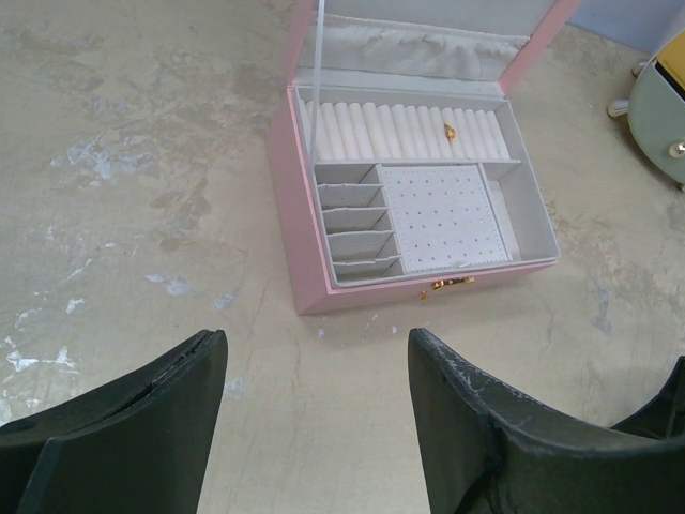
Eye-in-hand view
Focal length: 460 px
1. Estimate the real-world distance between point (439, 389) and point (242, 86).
About 40.7 cm.
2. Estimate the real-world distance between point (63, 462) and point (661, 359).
About 64.7 cm.
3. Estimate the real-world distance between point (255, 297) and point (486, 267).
About 19.3 cm.
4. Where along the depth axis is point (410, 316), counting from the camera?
About 43.3 cm.
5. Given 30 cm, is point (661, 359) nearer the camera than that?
No.
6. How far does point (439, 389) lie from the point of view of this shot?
About 10.4 cm.
